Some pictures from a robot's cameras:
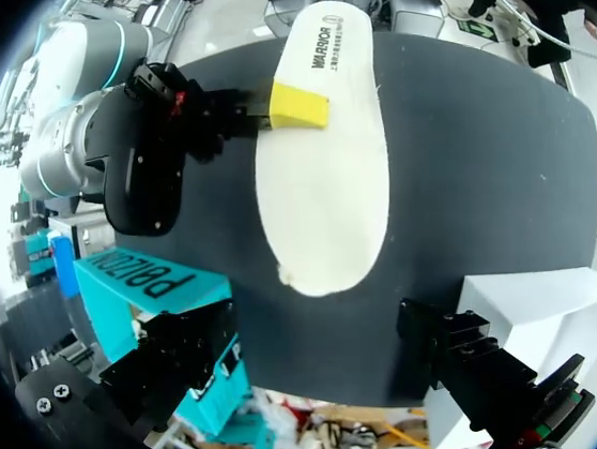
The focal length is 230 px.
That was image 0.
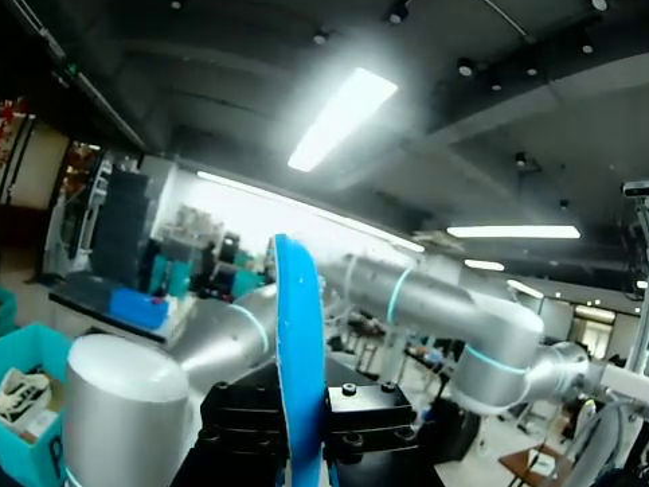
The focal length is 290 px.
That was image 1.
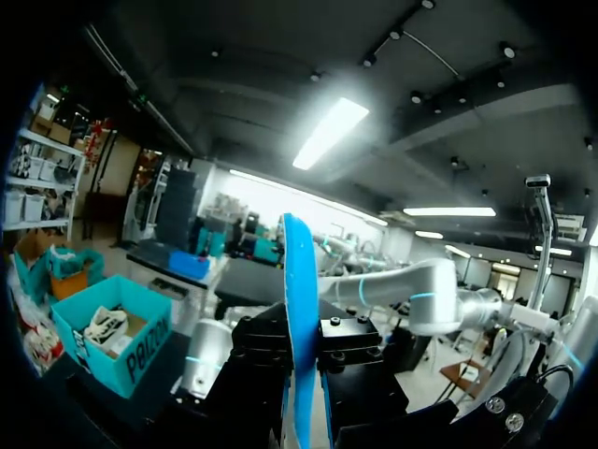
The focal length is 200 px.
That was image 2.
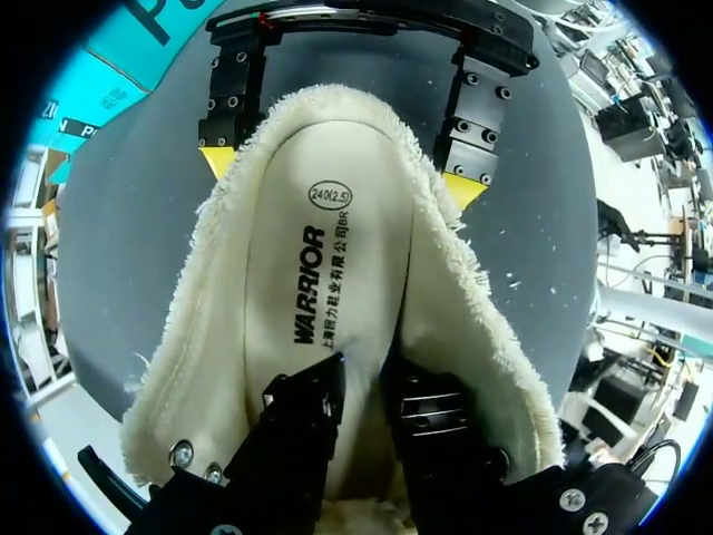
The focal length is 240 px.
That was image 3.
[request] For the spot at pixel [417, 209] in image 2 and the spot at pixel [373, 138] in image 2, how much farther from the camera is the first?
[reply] The gap is 47.2 inches.
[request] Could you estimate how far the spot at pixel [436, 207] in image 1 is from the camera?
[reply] Depth: 173.4 inches.
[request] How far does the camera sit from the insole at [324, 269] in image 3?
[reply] Roughly 3.8 inches.
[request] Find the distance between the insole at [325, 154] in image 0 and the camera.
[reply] 5.3 inches from the camera.
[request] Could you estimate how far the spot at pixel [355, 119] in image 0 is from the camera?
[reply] 5.2 inches, roughly.
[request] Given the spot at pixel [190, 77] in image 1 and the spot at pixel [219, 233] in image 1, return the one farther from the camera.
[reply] The farther one is the spot at pixel [219, 233] in image 1.
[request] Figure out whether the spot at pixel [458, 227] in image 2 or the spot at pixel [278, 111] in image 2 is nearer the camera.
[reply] The spot at pixel [278, 111] in image 2 is closest.
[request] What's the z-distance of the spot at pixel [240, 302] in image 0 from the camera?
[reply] Around 14.6 inches.
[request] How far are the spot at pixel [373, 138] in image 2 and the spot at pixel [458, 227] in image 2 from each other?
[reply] I get 156.9 inches.
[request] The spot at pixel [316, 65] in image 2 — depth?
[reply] Somewhere near 64.9 inches.
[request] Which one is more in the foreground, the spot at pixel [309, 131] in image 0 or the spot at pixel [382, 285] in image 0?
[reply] The spot at pixel [309, 131] in image 0, I think.
